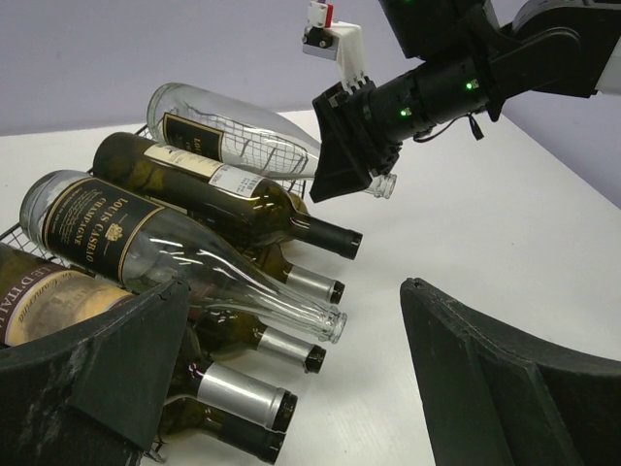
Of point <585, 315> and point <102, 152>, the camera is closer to point <102, 152>.
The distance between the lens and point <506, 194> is 74.1 cm.
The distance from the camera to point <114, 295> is 28.2 cm.
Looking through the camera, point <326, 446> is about 39.7 cm away.
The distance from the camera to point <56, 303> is 26.6 cm.
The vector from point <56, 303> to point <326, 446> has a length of 29.2 cm.
